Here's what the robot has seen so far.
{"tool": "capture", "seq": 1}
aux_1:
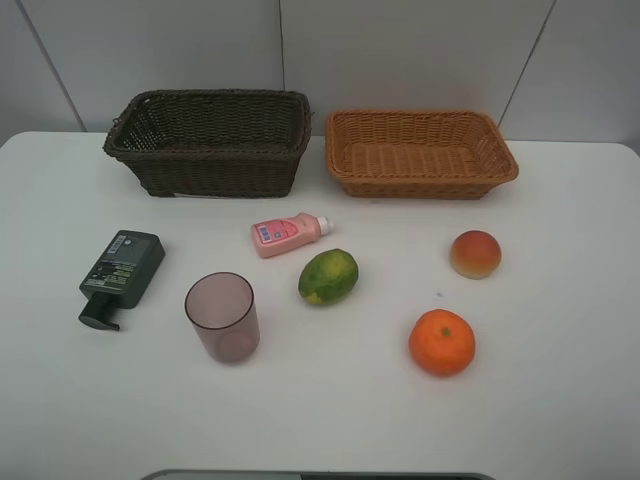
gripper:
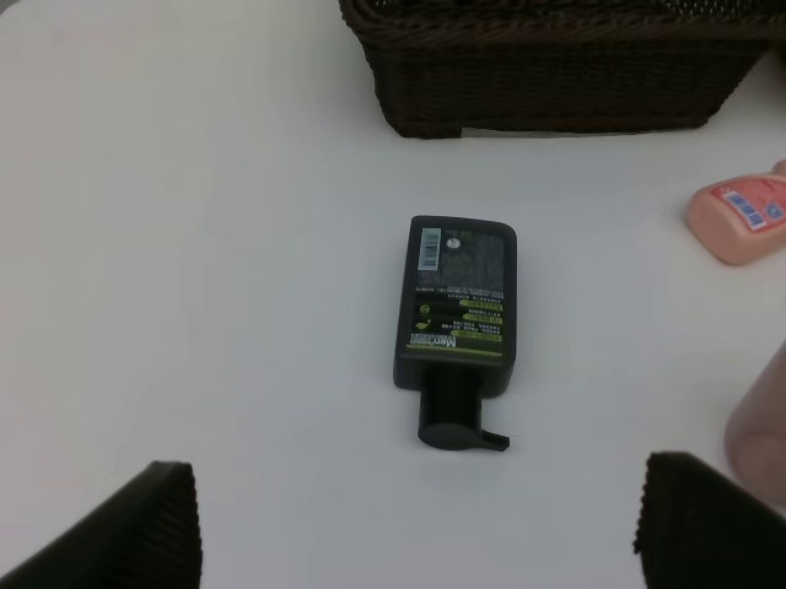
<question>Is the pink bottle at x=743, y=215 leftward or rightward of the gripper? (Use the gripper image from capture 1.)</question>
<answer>right</answer>
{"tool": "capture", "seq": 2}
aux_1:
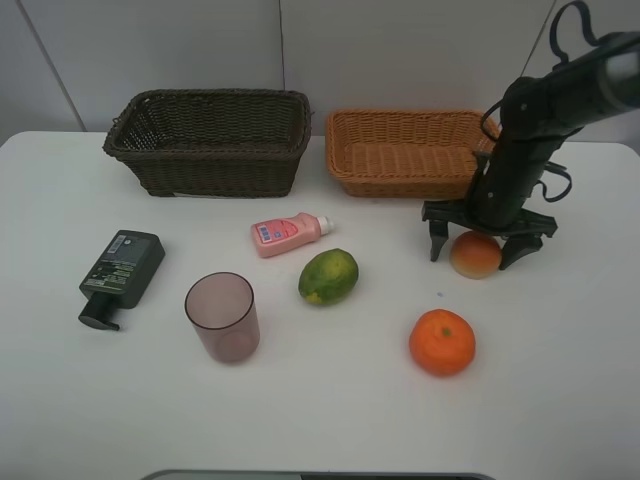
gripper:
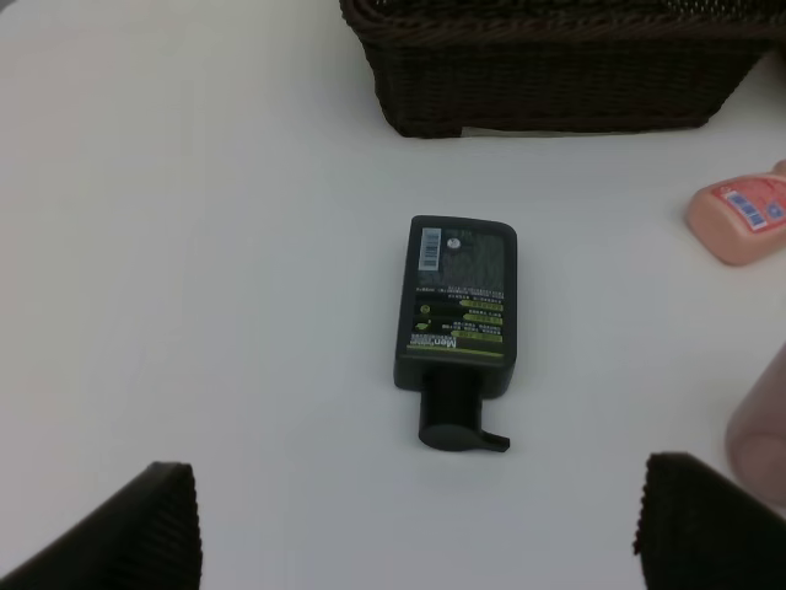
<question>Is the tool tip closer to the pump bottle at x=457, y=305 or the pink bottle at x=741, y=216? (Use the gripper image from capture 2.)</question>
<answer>pump bottle</answer>
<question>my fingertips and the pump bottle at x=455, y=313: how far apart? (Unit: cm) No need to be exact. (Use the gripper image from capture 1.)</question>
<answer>28</answer>
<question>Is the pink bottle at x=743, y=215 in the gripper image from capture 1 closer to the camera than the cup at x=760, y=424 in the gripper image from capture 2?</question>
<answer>no</answer>
